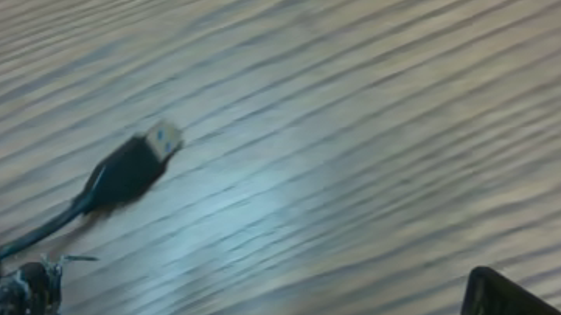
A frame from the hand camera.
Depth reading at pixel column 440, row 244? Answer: 20.2 cm
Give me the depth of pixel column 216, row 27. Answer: 21.9 cm
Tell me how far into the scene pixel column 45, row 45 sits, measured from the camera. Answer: 21.7 cm
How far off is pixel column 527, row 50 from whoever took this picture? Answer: 21.8 cm
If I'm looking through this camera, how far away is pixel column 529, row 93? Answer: 21.4 cm
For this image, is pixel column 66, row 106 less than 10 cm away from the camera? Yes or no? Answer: no
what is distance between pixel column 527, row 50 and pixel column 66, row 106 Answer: 20.1 cm
